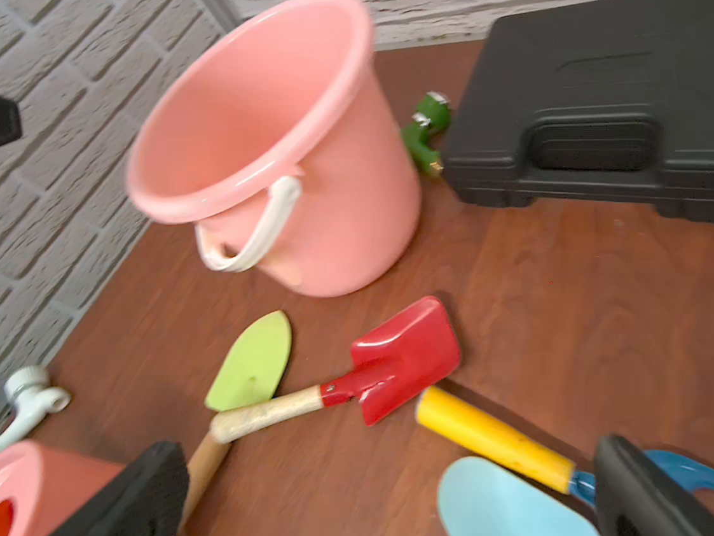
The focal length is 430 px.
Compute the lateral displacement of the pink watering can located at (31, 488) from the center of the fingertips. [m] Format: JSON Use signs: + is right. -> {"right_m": -0.240}
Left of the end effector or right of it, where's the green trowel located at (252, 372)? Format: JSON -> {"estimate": "left"}
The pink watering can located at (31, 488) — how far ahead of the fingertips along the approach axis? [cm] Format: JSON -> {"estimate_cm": 11.4}
